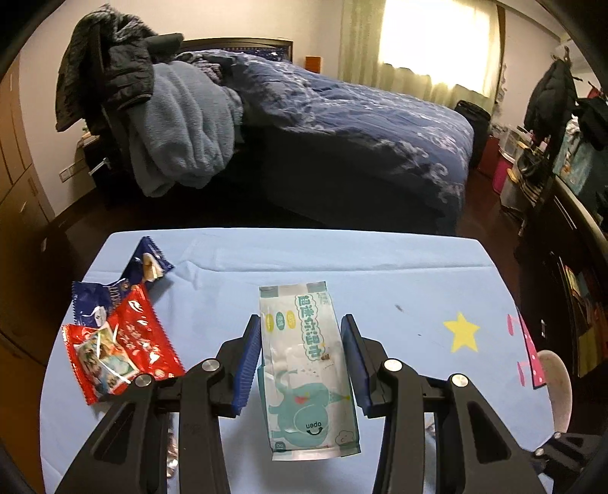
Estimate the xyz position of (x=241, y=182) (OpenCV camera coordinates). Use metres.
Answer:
(-0.204, -0.276, 0.771)

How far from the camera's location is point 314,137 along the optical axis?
1.691ft

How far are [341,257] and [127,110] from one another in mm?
523

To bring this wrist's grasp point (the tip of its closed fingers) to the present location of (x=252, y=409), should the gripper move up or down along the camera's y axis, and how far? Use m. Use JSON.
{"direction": "down", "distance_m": 0.072}

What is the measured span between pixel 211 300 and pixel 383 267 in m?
0.179

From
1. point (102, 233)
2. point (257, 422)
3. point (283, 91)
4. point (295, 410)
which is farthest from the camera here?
point (102, 233)

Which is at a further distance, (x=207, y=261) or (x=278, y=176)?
(x=278, y=176)

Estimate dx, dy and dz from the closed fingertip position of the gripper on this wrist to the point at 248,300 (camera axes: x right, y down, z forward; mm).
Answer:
(-47, 1, 76)

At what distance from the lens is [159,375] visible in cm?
13.5

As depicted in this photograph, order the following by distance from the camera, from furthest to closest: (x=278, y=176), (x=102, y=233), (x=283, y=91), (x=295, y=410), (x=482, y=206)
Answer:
(x=482, y=206) → (x=102, y=233) → (x=278, y=176) → (x=283, y=91) → (x=295, y=410)

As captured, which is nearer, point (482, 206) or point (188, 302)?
point (188, 302)

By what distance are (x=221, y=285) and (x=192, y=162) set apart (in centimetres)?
35.9

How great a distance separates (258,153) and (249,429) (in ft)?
2.299

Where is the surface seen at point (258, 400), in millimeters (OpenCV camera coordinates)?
(-30, 102, 147)

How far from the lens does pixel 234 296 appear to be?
0.209m

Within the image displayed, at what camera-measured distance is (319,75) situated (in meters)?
0.689

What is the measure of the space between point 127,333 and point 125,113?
0.480m

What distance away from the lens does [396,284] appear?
8.92 inches

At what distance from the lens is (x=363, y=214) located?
58.2cm

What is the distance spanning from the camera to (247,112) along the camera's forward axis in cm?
57.0

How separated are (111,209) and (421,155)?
1784 millimetres

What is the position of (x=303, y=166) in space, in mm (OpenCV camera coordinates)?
(10, -258, 598)

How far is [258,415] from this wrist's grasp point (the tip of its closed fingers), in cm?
8.1

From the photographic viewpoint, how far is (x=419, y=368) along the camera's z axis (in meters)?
0.164

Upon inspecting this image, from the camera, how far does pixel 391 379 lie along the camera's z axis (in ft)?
0.229

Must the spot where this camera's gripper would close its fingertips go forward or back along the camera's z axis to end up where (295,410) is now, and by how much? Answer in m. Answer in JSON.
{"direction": "back", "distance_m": 0.041}

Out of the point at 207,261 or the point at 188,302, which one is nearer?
the point at 188,302
